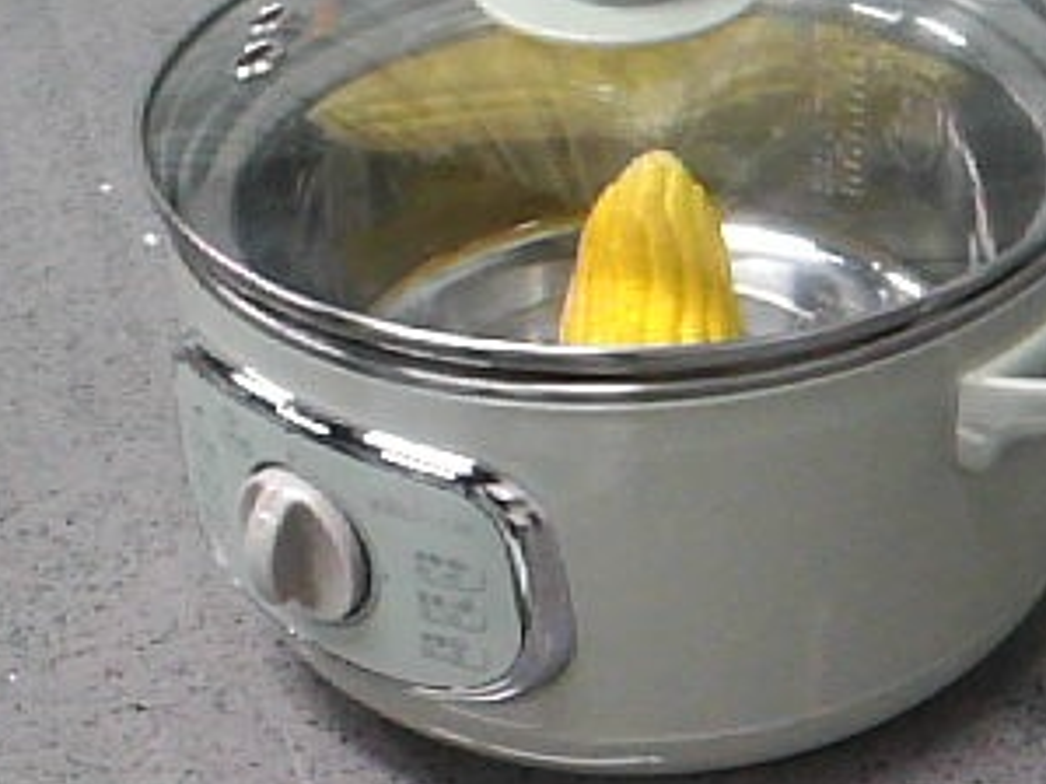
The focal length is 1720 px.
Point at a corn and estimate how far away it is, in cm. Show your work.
Position in the image: (652, 281)
Endpoints: (578, 251), (721, 244)
Size in pixels = √((721 - 578)² + (251 - 244)²) = 143 px
Physical size ≈ 4.0 cm
Distance from the camera = focal length × physical size / size in pixels = 1720 × 4.0 / 143 = 48.1 cm
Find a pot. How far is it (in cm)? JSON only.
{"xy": [690, 554], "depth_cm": 37.2}
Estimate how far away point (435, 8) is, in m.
0.49
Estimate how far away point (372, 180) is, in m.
0.50
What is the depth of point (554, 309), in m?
0.52
